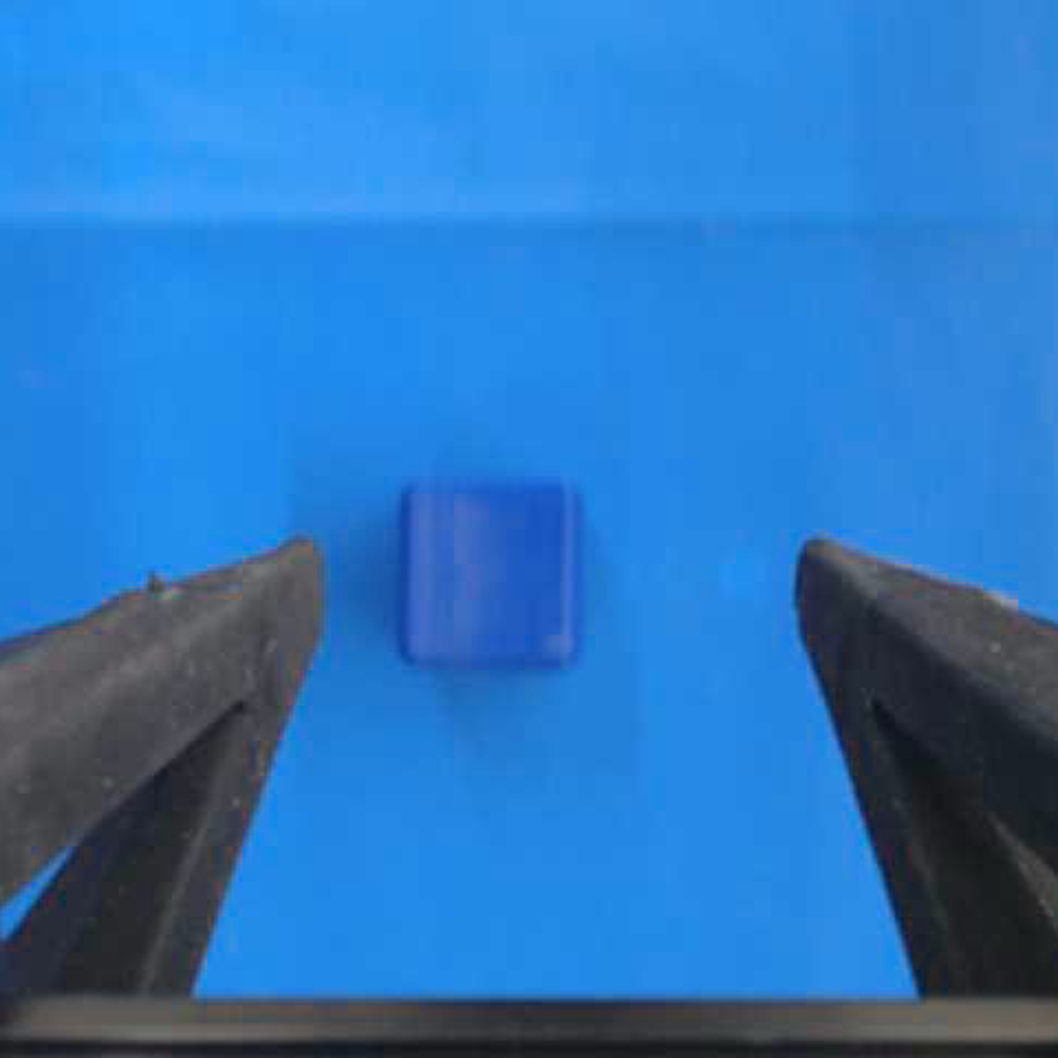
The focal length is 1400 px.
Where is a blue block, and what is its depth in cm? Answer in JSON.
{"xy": [490, 569], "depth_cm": 29.5}
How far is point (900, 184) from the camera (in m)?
0.343
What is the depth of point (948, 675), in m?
0.116
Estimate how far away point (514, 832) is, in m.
0.337
